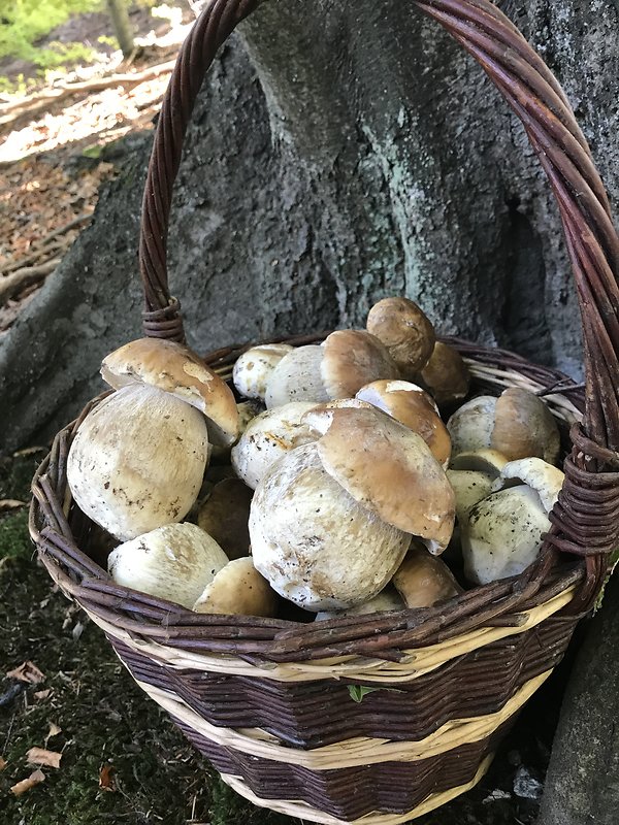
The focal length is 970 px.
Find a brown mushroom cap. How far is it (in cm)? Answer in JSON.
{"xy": [387, 471], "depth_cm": 52.9}
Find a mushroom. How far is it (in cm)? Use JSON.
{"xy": [320, 536], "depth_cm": 54.1}
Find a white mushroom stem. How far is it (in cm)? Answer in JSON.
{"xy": [168, 563], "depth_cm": 58.7}
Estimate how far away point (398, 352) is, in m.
0.718
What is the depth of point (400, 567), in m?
0.575
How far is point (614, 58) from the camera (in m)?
0.659
